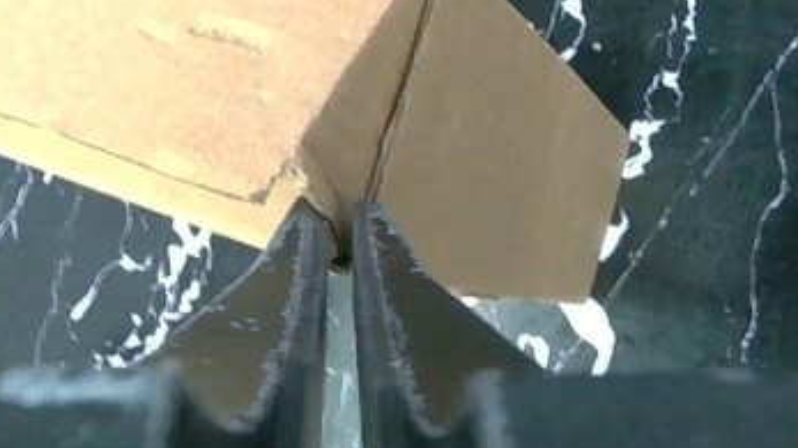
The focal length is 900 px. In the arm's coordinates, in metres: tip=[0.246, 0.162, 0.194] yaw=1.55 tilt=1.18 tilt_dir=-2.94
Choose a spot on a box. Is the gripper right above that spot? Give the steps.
Box: at (65, 35)
Spot straight below the gripper: (495, 252)
Error right in the image ≈ -0.052 m
Error up in the image ≈ 0.037 m
Image right, in the arm's axes = (cos(yaw), sin(yaw)) = (cos(1.55), sin(1.55)) = (0.021, 1.000)
Image up, in the arm's axes = (-sin(yaw), cos(yaw)) = (-1.000, 0.021)
Move = error right * image right + error up * image up = -0.052 * (0.021, 1.000) + 0.037 * (-1.000, 0.021) = (-0.038, -0.051) m
New position = tip + move = (0.246, 0.162) + (-0.038, -0.051) = (0.208, 0.111) m
Length of the move = sqrt((-0.038)^2 + (-0.051)^2) = 0.064 m
Lined up (within 0.02 m)? 0.064 >= 0.02, so no
